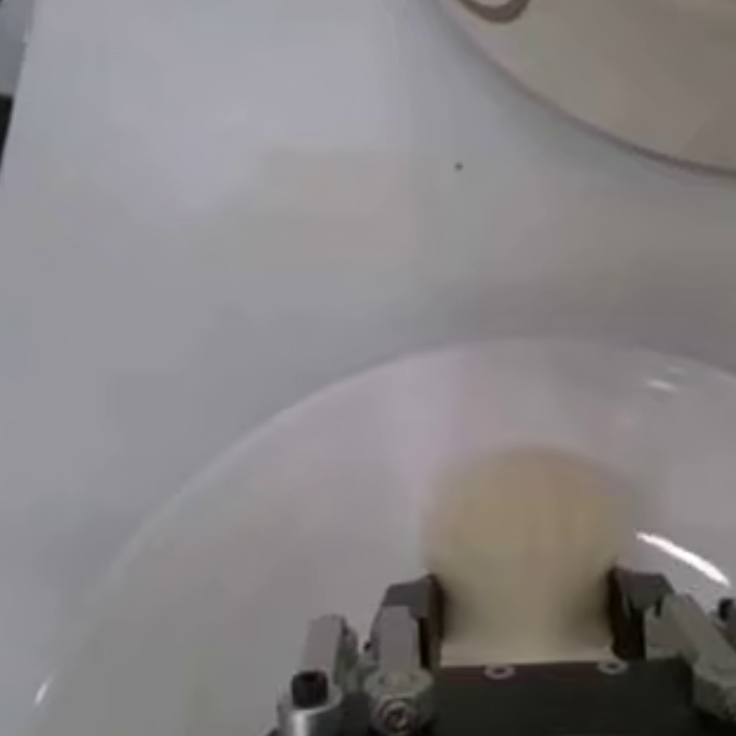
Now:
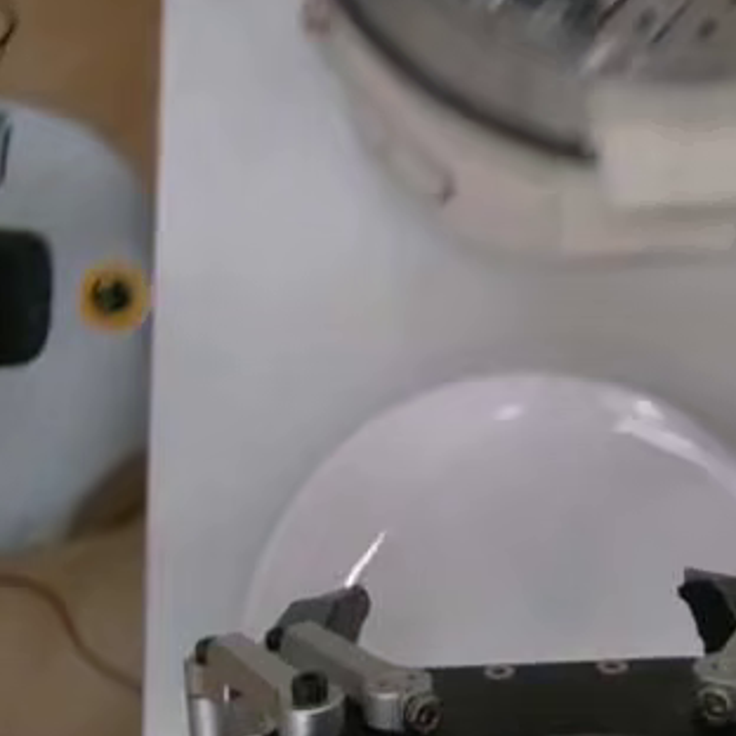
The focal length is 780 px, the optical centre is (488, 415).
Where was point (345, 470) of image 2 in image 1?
[259, 441]
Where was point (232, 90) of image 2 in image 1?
out of view
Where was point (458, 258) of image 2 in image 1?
[510, 126]
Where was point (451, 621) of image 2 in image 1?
hidden
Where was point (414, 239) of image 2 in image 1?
[442, 85]
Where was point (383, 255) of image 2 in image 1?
[389, 104]
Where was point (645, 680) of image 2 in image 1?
on the gripper
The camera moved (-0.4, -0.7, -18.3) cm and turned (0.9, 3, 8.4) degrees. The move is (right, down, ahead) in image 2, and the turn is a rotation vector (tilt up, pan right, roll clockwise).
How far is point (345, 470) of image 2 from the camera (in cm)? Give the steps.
Match in image 1: (259, 441)
Lens distortion: small
Corrected for the turn = (259, 441) rotated by (-0.9, -3, -8.4) degrees = (221, 491)
Disparity in x = 221 - 345 = -124 px
Pixels from centre = 221 - 488 = -267 px
Depth = (focal length · move right - pixels from centre · move ahead) / disparity = (780 · (-0.4) - (-267) · (-18.3)) / (-124) = (-312 - 4886.1) / (-124) = -5198.1 / (-124) = 41.9 cm
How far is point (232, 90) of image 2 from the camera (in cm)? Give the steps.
Match in image 1: out of view, so can't triangulate
Estimated depth ≈ 47.4 cm
